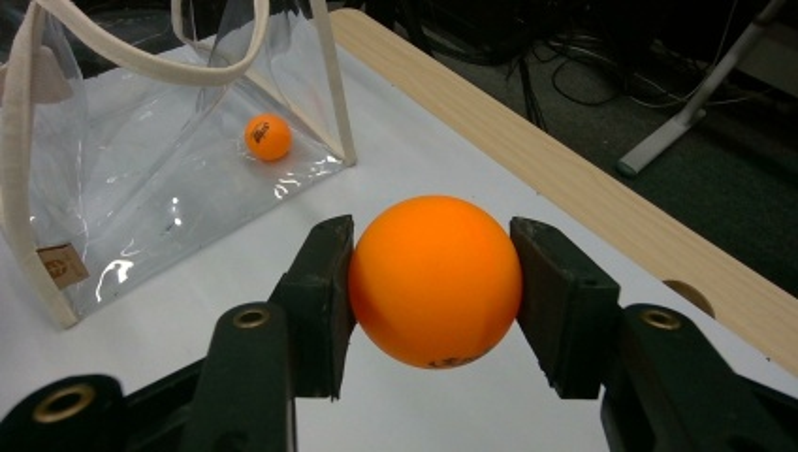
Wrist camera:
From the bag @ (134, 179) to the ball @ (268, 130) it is 124 mm.
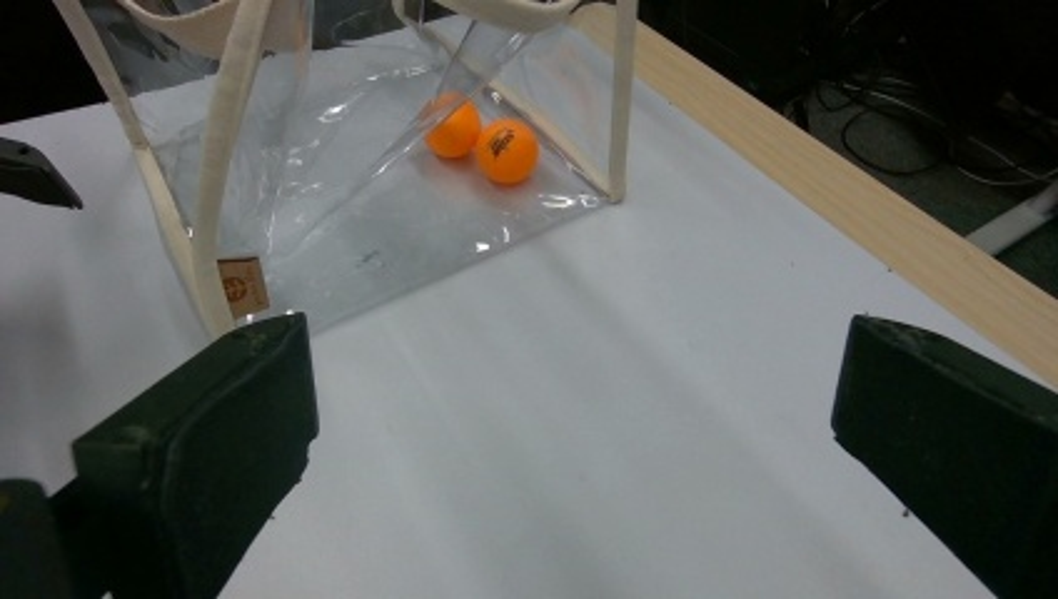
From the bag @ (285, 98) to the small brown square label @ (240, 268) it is 198 mm.
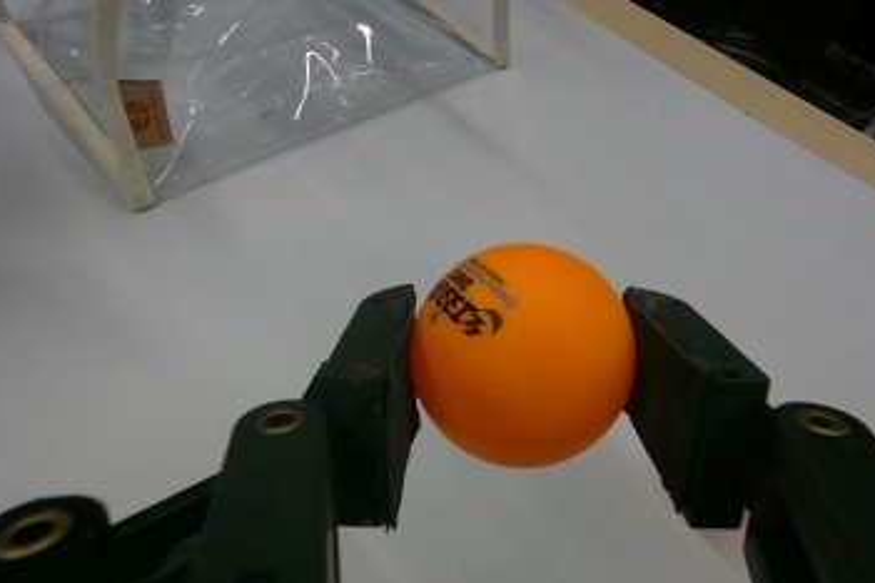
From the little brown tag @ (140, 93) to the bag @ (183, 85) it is 90 mm.
